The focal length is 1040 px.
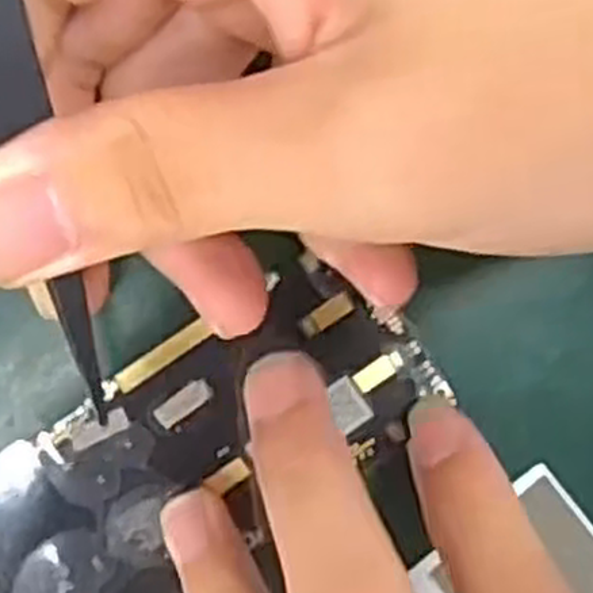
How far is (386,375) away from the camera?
0.213 meters

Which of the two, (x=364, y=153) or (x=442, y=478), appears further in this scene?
(x=442, y=478)

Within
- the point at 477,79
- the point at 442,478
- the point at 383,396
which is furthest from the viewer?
the point at 383,396

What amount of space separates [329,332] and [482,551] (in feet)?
0.186

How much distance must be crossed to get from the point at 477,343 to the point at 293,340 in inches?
1.53

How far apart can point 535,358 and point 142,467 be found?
0.085 meters

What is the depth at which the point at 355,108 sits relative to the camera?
0.134 meters

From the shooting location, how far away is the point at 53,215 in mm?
147

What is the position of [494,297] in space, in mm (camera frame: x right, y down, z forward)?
(41, 0, 216)

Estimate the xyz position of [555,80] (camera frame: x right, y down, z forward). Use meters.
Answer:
(0.033, -0.027, 0.131)

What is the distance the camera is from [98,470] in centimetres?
20.8

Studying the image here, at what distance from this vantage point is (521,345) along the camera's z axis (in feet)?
0.715

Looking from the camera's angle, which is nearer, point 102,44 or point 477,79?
point 477,79

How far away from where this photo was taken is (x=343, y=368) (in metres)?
0.213

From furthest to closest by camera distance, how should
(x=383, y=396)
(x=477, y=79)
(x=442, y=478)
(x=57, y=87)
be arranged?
(x=383, y=396) > (x=442, y=478) > (x=57, y=87) > (x=477, y=79)

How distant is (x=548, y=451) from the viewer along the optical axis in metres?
0.220

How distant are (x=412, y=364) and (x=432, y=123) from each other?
9.0cm

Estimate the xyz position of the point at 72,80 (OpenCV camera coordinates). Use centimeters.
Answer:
(-3.6, -3.5, 17.0)

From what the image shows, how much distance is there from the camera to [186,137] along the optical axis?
0.469ft

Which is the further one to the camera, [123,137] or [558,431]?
[558,431]

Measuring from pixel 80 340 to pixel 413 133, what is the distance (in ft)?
0.228

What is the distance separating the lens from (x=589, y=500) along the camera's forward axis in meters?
0.221

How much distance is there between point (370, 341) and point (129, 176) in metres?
0.082
